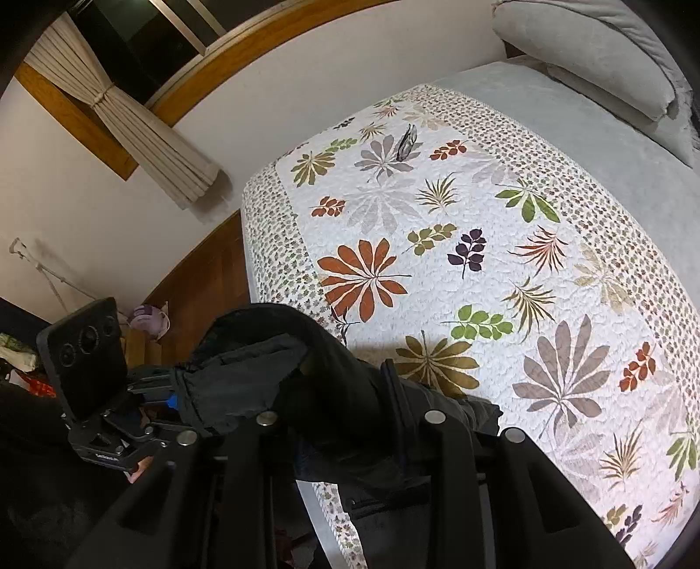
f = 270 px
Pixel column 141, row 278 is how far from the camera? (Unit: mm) about 1422 mm
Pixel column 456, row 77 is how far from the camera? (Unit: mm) about 670 mm
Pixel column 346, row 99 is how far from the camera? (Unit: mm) about 1101 mm
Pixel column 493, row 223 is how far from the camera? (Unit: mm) about 433 mm
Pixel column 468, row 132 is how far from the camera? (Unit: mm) about 535 mm
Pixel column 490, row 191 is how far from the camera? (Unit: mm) about 456 mm
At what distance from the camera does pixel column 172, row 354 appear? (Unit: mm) about 1432 mm
